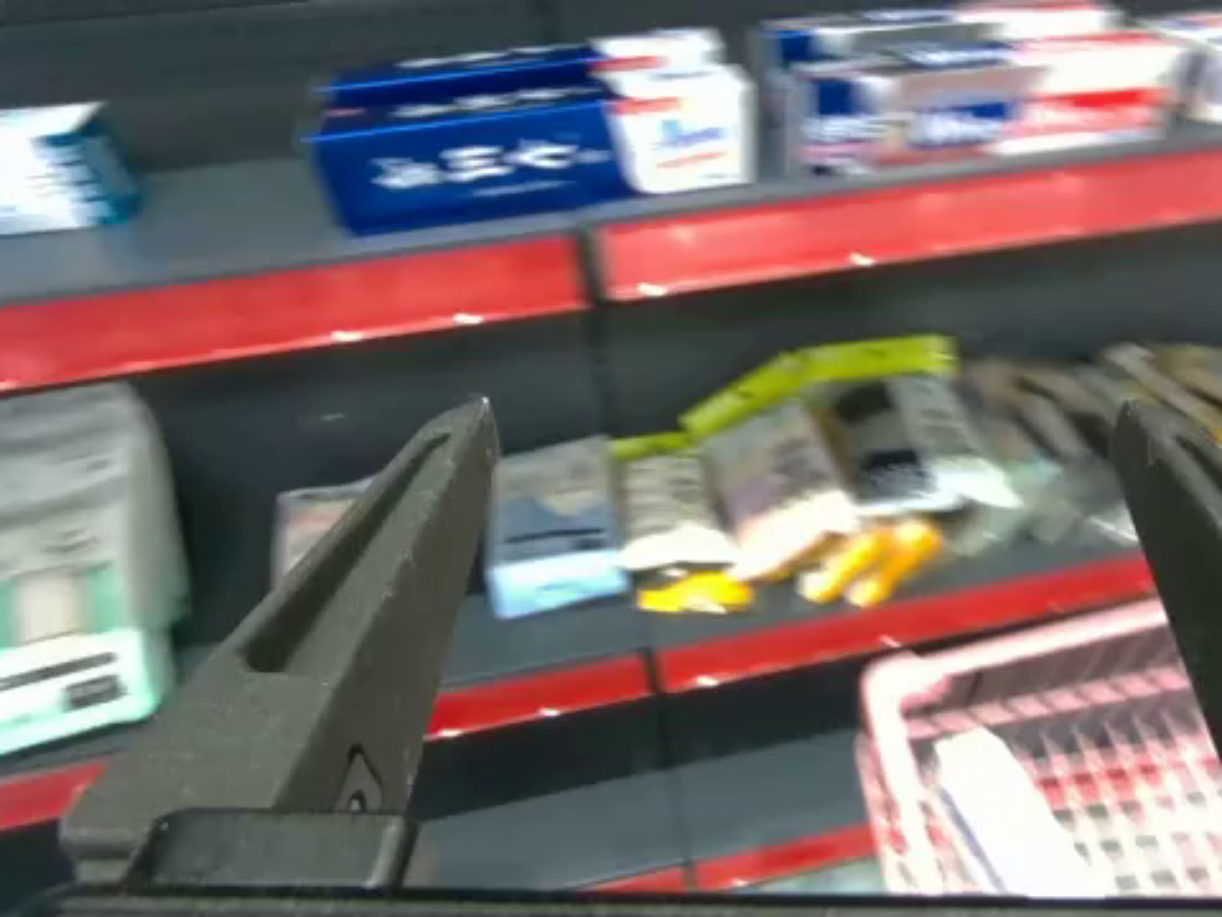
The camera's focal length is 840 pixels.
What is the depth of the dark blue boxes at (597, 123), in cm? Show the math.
Real size ~ 22.6 cm
Endpoints: (315, 156), (752, 106)
Size in pixels = sqrt((752 - 315)**2 + (156 - 106)**2) = 440 px
Depth = focal length * real size / size in pixels = 840 * 22.6 / 440 = 43.1 cm
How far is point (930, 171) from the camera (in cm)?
48.1
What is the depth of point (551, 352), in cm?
89.5
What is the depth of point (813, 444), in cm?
81.9
